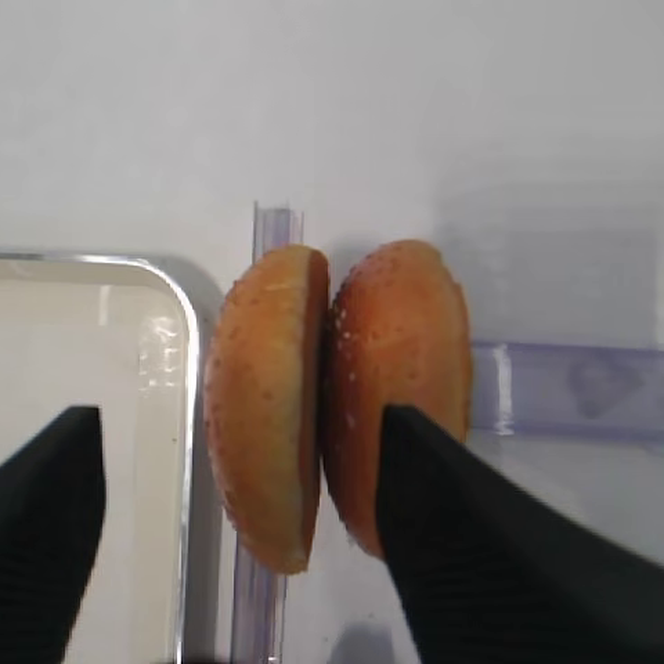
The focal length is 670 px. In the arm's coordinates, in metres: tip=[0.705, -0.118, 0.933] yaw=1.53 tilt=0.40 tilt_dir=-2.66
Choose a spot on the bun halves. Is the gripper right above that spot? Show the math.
Bun halves: pixel (342, 403)
Going straight down, the gripper lands at: (269, 414)
Error right in the image ≈ 0.015 m
Error up in the image ≈ -0.001 m
Image right, in the arm's axes = (cos(yaw), sin(yaw)) = (cos(1.53), sin(1.53)) = (0.041, 0.999)
Image up, in the arm's axes = (-sin(yaw), cos(yaw)) = (-0.999, 0.041)
Move = error right · image right + error up · image up = 0.015 · (0.041, 0.999) + (-0.001) · (-0.999, 0.041) = (0.002, 0.015) m
New position = tip + move = (0.705, -0.118) + (0.002, 0.015) = (0.707, -0.103) m
Distance to move = √(0.002² + 0.015²) = 0.015 m
Lined up (within 0.02 m)? 0.015 < 0.02, so yes
